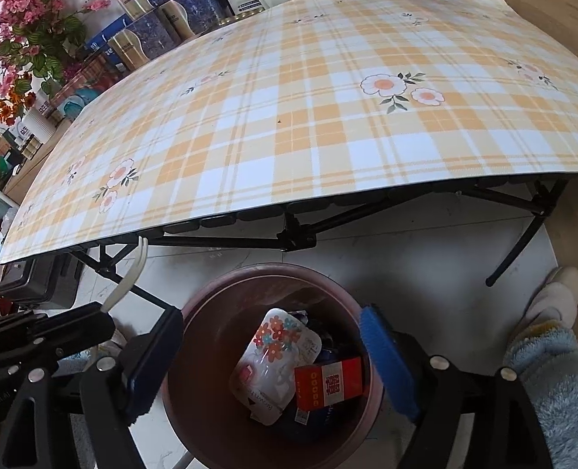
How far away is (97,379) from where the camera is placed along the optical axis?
2.14 inches

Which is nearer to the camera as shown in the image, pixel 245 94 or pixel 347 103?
pixel 347 103

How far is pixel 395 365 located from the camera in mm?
77

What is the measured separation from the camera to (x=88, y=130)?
0.400m

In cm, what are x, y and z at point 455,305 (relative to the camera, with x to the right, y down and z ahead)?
(38.5, 16.0, 51.7)

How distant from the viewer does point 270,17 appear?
41.1 centimetres

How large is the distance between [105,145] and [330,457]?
47.0cm

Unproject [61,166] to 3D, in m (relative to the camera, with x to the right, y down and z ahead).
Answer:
(-0.425, -0.133, 0.359)

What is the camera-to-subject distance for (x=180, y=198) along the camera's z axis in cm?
18.3

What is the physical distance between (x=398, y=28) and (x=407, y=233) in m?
0.496

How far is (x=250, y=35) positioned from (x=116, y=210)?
36.3cm

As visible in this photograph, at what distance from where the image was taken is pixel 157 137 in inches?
9.82

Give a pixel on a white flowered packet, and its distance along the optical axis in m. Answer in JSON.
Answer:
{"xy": [272, 361], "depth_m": 0.356}

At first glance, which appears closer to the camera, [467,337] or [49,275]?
[467,337]

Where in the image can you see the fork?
(128, 279)

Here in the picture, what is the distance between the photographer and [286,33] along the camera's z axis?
0.318 metres

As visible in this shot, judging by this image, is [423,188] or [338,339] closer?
[423,188]

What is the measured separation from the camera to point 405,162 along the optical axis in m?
0.144

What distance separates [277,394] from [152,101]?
0.464 metres

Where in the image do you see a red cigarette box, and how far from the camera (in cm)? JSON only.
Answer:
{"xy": [329, 383], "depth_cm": 29.4}
